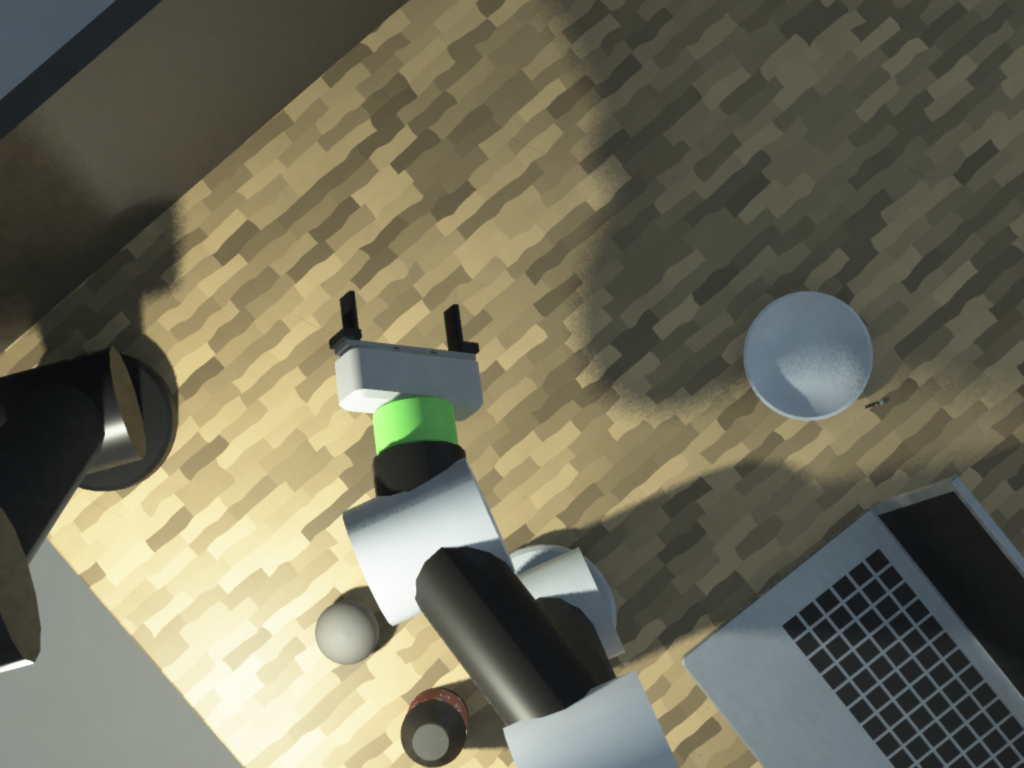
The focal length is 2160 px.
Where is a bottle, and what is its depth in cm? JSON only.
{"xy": [435, 727], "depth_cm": 178.2}
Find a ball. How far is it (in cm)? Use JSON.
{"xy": [347, 632], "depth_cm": 188.5}
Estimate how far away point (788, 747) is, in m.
1.925
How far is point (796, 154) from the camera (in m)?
1.952
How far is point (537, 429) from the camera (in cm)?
194.6
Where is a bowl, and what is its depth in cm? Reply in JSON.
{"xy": [808, 356], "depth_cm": 194.3}
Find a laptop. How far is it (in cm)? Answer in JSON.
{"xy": [882, 645], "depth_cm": 192.6}
